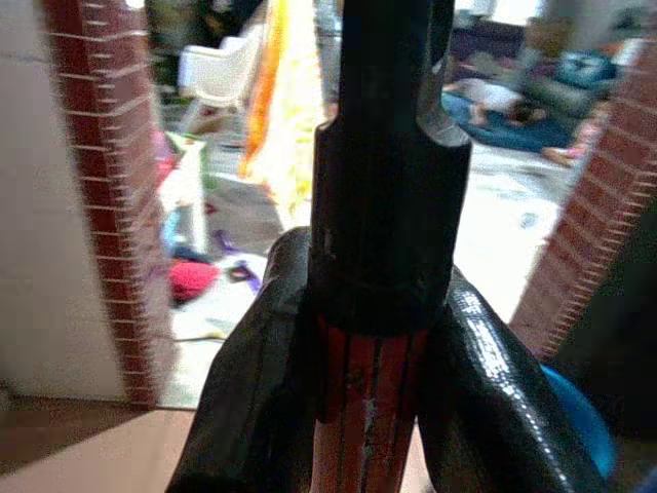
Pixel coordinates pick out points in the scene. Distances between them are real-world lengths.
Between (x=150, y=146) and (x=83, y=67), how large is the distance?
226 millimetres

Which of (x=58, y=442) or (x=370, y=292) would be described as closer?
(x=370, y=292)

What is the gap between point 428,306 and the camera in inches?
2.48

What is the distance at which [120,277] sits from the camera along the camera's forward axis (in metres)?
0.769

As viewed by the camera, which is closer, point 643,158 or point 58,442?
point 643,158

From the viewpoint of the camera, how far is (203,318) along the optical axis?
1207 mm

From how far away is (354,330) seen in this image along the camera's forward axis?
6.3 cm

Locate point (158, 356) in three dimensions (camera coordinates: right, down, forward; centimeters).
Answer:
(-39.6, 25.5, 95.7)

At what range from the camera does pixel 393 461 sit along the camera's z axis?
0.081 meters

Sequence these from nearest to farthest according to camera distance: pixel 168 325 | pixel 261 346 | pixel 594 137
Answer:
1. pixel 261 346
2. pixel 594 137
3. pixel 168 325

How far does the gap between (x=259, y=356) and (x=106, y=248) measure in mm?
775

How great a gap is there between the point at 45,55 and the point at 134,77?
0.437 ft

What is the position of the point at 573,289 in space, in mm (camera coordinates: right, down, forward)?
(498, 91, 865)

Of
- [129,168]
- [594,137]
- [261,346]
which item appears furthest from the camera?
[594,137]

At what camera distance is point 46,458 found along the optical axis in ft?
2.771

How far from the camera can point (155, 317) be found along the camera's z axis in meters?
0.915

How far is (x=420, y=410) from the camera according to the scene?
0.242 feet

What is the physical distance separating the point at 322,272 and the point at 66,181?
2.410ft

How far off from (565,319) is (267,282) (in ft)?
3.150

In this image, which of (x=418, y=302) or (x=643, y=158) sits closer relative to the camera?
(x=418, y=302)

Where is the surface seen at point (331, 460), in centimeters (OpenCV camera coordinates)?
(0.0, 4.2, 8.2)

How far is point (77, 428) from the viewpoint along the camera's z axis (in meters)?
0.900

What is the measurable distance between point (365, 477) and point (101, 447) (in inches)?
39.58
